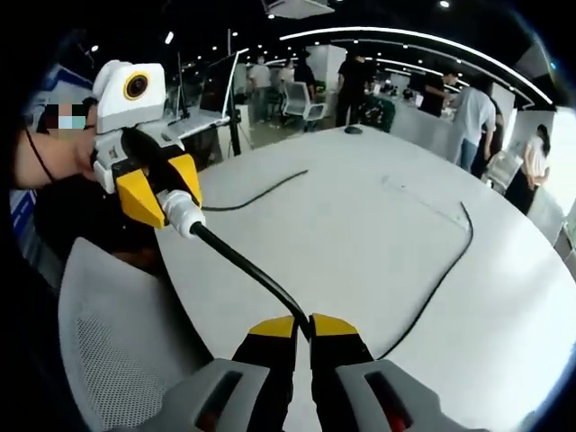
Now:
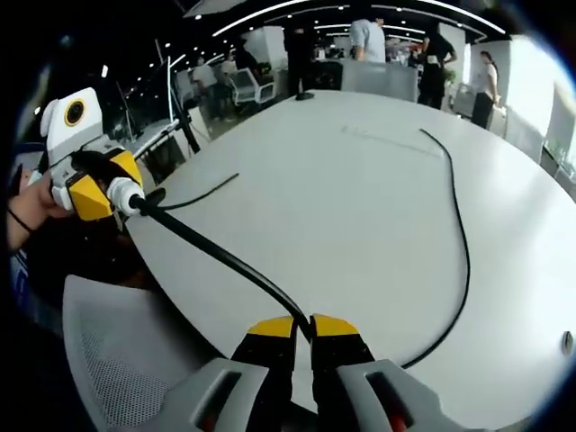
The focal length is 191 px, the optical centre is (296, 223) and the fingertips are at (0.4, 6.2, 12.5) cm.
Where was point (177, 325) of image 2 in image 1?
[178, 322]
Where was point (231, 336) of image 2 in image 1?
[231, 338]
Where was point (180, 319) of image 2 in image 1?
[183, 318]
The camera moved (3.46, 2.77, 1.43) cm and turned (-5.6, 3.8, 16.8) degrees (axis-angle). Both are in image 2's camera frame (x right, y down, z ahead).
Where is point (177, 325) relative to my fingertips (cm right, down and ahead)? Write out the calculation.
In image 1: (178, 322)
Lens distortion: too large to triangulate
Depth: about 23.3 cm
Right of the camera: about -19.3 cm
Down from the camera: about 16.5 cm
From the fingertips = (right, down, depth) - fingertips = (-19.3, 16.5, 23.3) - (0.4, 6.2, 12.5) = (-19.7, 10.3, 10.8) cm
Would the fingertips close on that exact spot? no
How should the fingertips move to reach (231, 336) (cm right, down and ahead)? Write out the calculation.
In image 1: (231, 338)
Lens distortion: too large to triangulate
Depth: about 20.0 cm
Right of the camera: about -8.1 cm
Down from the camera: about 14.2 cm
From the fingertips = (right, down, depth) - fingertips = (-8.1, 14.2, 20.0) - (0.4, 6.2, 12.5) = (-8.5, 8.0, 7.5) cm
Would the fingertips close on that exact spot? no
